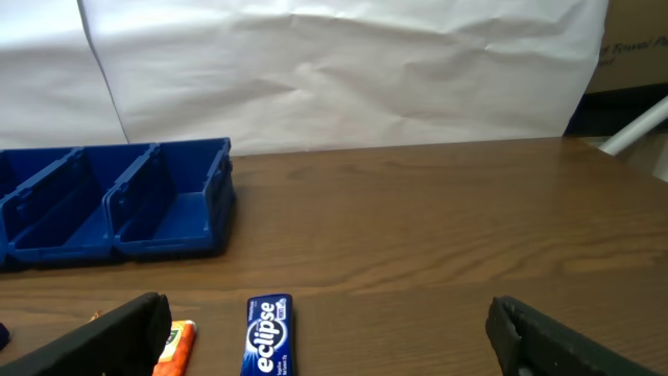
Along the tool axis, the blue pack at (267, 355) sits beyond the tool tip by 0.086 meters.
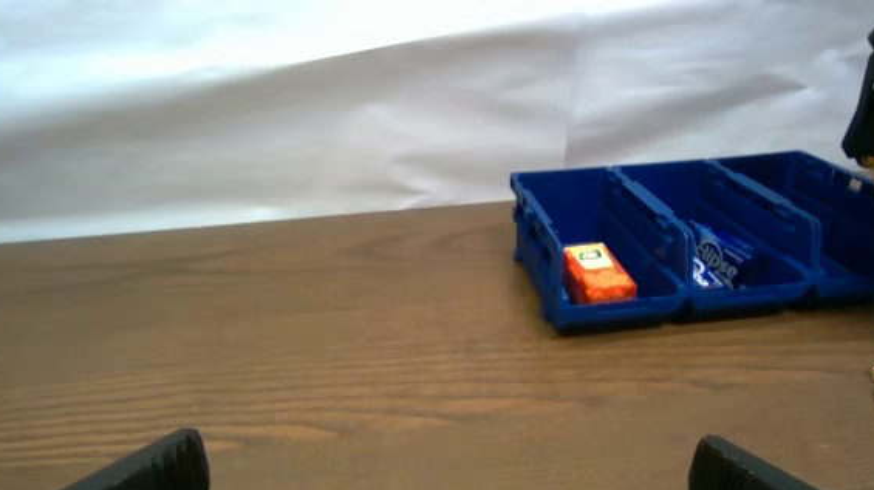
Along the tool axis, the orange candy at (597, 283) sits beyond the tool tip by 0.276 meters.
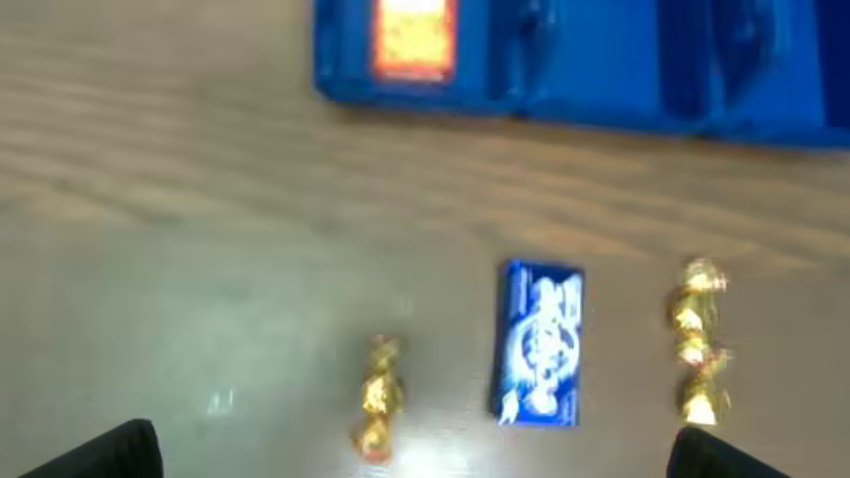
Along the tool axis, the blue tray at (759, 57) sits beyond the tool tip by 0.186 meters.
